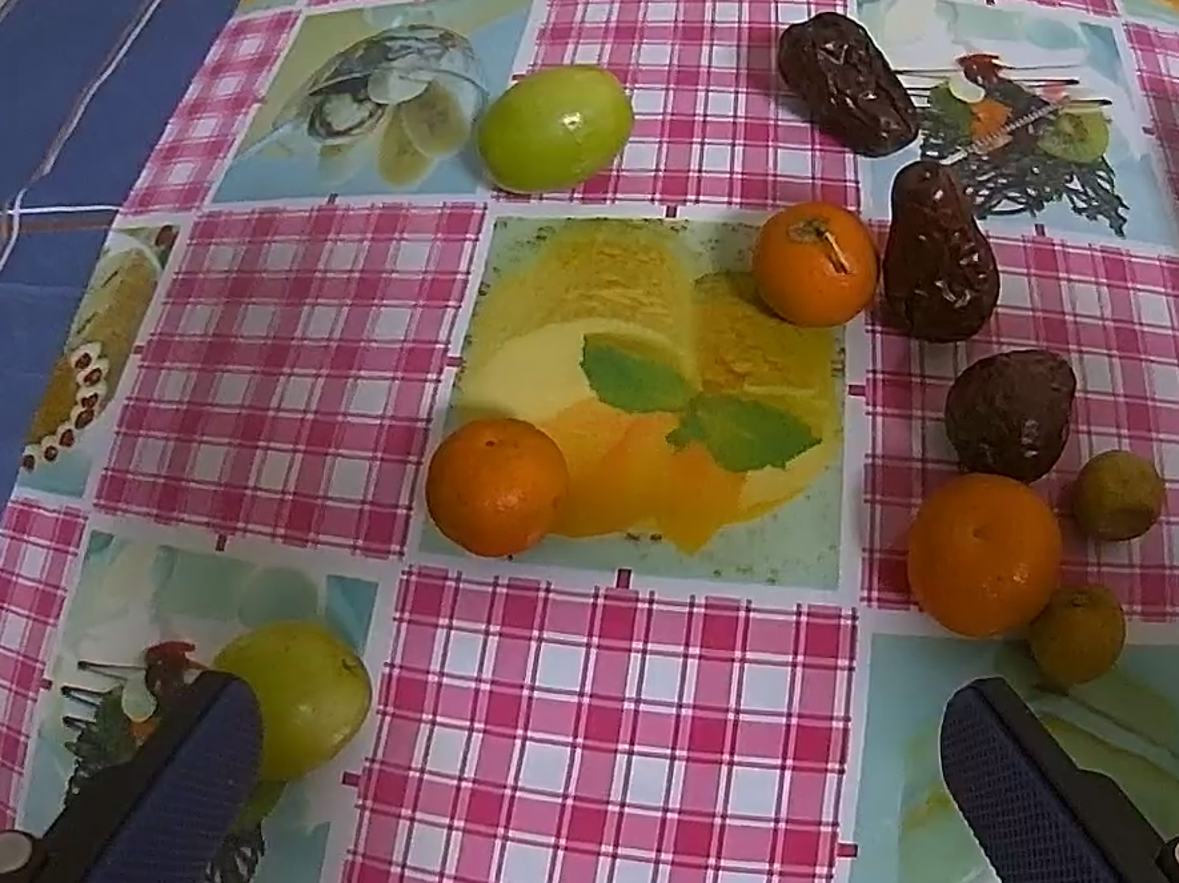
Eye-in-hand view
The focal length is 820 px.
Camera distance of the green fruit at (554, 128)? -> Along the camera's viewing axis, the green fruit at (554, 128) is 23.4 cm out.
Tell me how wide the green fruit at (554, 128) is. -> Measured across, the green fruit at (554, 128) comes to 4.9 cm.
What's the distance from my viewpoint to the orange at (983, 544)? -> The depth of the orange at (983, 544) is 16.8 cm.
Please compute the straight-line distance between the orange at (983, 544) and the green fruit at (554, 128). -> The 3D distance between the orange at (983, 544) and the green fruit at (554, 128) comes to 16.7 cm.
